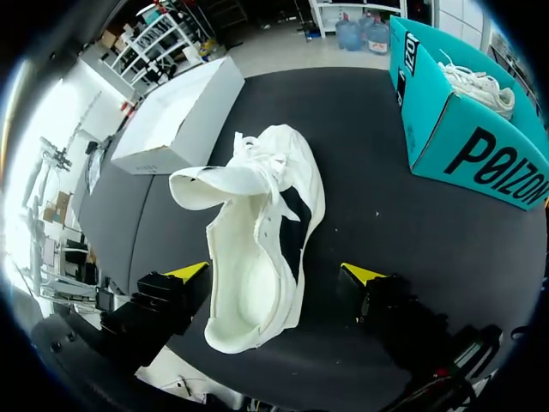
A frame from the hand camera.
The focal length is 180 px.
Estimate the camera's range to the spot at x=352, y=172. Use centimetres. 24.5 centimetres
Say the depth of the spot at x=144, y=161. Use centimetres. 33.0 centimetres
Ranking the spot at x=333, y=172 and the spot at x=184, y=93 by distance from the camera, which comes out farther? The spot at x=184, y=93
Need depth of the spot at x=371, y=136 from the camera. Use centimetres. 25.2 centimetres
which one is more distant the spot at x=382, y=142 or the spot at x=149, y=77 The spot at x=149, y=77
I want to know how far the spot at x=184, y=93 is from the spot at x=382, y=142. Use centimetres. 56.9 centimetres
